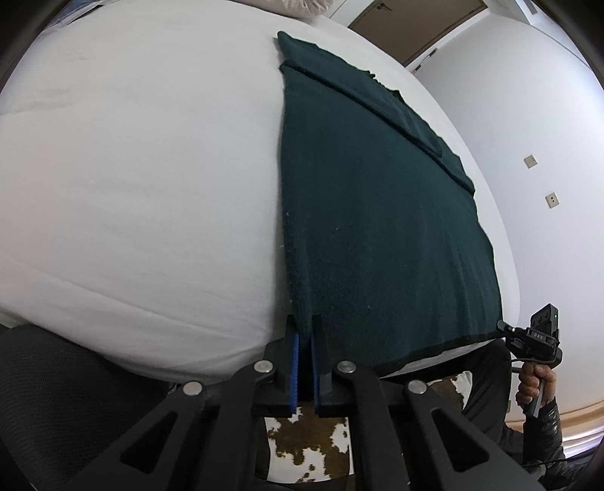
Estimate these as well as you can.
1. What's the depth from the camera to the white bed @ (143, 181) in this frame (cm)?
10 centimetres
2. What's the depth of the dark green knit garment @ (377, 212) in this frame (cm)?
18 centimetres
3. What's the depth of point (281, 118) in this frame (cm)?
18 centimetres
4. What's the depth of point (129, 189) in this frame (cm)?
10 centimetres
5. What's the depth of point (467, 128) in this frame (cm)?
142 centimetres
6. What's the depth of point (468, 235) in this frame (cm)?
30 centimetres
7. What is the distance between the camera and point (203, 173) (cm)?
13 centimetres
